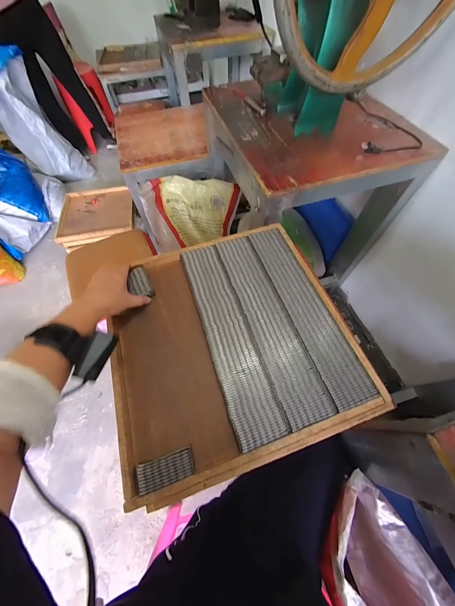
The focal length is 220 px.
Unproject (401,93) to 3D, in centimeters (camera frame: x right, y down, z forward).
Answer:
(51.0, -61.5, 65.6)

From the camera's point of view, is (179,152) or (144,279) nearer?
(144,279)

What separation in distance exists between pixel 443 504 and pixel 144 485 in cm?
39.5

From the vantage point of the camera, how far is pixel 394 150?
0.575 m

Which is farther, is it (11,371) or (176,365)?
(176,365)

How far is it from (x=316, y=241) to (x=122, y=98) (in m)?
2.283

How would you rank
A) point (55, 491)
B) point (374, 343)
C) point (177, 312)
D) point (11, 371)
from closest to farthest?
1. point (11, 371)
2. point (177, 312)
3. point (55, 491)
4. point (374, 343)

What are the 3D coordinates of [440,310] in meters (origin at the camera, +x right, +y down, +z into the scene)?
(0.699, 0.024, 0.733)

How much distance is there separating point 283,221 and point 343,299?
52.5 centimetres

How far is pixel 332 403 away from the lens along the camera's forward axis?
0.343 metres

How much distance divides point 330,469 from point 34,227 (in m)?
1.899

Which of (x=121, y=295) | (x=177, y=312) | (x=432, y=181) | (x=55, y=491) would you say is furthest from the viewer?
(x=55, y=491)

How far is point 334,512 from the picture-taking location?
425 millimetres

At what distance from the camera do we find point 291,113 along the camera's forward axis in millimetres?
637

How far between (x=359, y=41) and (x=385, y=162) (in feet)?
0.824

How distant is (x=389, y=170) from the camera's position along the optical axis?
0.568 meters

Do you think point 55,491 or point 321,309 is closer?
point 321,309

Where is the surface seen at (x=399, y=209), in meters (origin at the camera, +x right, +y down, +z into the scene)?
(0.573, -0.312, 0.745)

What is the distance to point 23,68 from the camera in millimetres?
1382

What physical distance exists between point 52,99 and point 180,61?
4.136 feet

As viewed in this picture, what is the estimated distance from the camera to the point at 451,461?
0.870ft

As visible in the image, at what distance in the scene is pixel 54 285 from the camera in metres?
1.353

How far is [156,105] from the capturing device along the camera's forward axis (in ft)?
4.751
